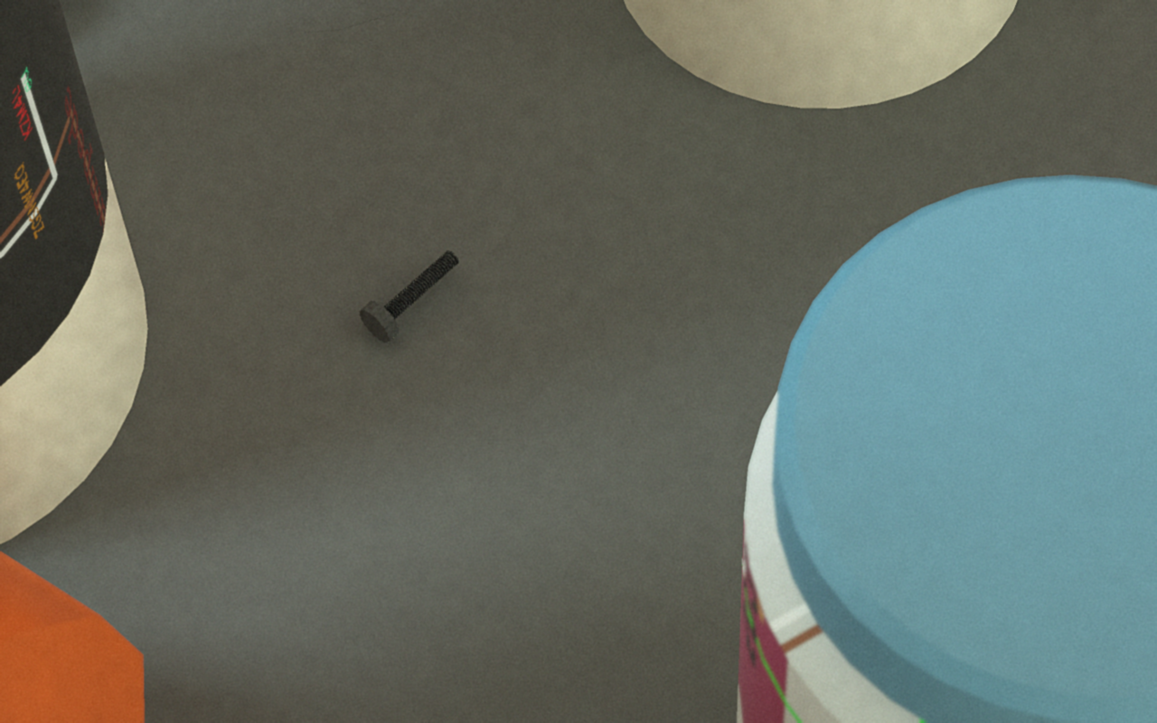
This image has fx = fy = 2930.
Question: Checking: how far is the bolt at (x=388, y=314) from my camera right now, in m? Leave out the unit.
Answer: 0.485

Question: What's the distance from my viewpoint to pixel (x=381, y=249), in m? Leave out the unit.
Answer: 0.500

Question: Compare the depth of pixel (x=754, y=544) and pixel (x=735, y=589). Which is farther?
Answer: pixel (x=735, y=589)

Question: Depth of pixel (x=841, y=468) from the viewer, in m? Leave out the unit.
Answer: 0.300

